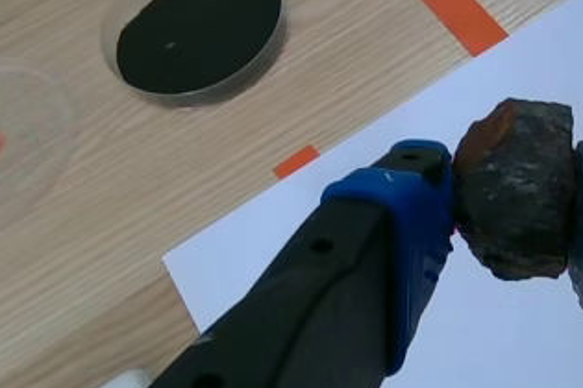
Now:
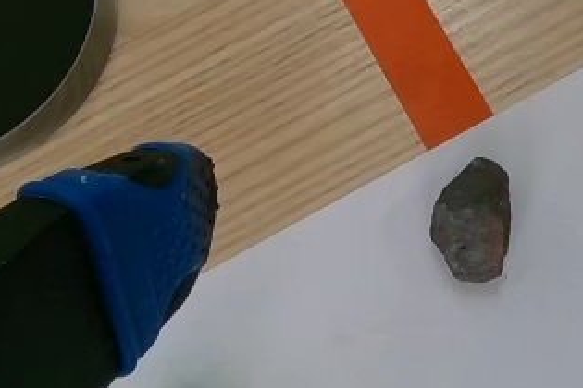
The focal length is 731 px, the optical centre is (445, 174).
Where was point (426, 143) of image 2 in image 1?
[472, 54]
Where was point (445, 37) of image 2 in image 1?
[476, 3]
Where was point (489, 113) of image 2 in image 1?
[506, 35]
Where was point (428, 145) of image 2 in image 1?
[473, 55]
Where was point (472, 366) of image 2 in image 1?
hidden
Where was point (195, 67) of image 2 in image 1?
[336, 36]
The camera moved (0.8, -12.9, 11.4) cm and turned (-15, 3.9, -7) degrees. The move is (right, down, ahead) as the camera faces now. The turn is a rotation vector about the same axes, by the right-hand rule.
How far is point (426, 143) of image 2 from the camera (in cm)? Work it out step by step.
Same point in image 1: (472, 54)
Lens distortion: small
With the camera's turn undone = (472, 54) rotated by (15, -3.9, 7) degrees = (450, -154)
Parallax in y = -154 - 143 = -297 px
Pixels from centre = -154 - 174 = -328 px
Depth = (focal length × move down - pixels from centre × move ahead) / parallax = (731 × (-12.9) - (-328) × 11.4) / (-297) = (-9429.9 - (-3739.2)) / (-297) = -5690.7 / (-297) = 19.2 cm
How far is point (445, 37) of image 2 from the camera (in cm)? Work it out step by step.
Same point in image 1: (476, 3)
Lens distortion: small
With the camera's turn undone = (476, 3) rotated by (15, -3.9, 7) degrees = (462, -214)
Parallax in y = -214 - 37 = -251 px
Pixels from centre = -214 - 174 = -388 px
Depth = (focal length × move down - pixels from centre × move ahead) / parallax = (731 × (-12.9) - (-388) × 11.4) / (-251) = (-9429.9 - (-4423.2)) / (-251) = -5006.7 / (-251) = 19.9 cm
